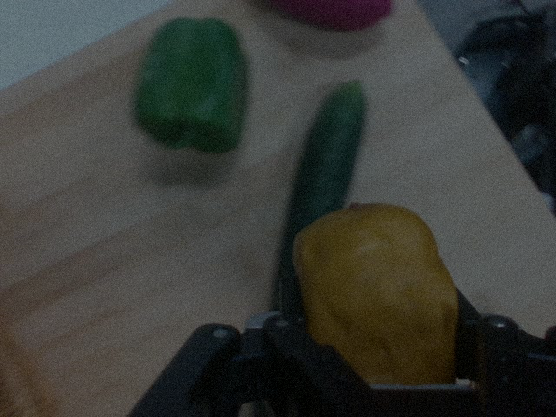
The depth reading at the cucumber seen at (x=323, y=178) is 32.1 cm.
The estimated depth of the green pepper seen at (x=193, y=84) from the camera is 31.9 cm.
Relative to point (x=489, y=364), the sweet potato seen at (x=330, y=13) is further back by 25.6 cm.
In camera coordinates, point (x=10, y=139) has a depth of 38.0 cm.
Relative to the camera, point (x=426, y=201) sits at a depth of 36.1 cm.
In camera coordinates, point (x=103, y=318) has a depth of 35.9 cm.
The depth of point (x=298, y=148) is 37.0 cm.
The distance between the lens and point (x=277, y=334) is 12.7 cm.
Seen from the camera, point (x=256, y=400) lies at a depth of 13.4 cm.
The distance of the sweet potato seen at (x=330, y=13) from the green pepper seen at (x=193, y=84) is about 11.5 cm.
